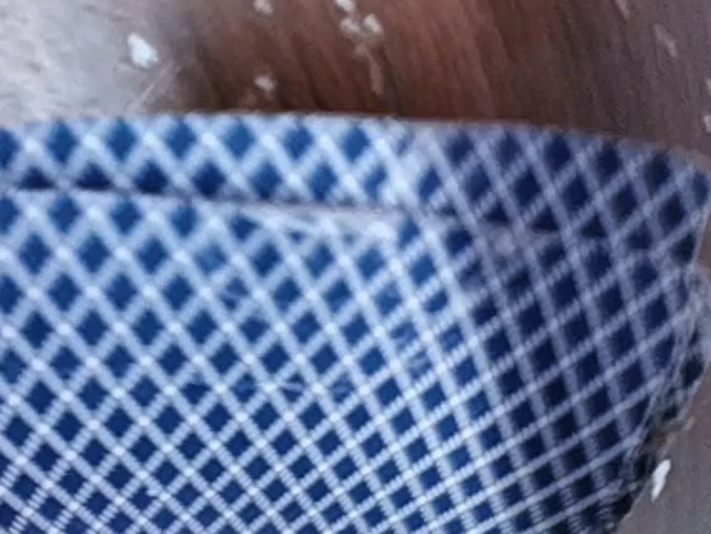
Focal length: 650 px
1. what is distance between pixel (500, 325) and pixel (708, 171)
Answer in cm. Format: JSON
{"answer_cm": 4.4}
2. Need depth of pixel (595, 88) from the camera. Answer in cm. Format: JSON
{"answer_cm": 7.0}
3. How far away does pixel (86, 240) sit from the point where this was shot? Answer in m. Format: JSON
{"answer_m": 0.045}
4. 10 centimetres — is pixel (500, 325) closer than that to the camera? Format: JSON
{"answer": true}
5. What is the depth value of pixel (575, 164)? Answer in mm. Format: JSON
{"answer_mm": 50}
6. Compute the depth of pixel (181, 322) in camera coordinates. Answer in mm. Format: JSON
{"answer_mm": 49}
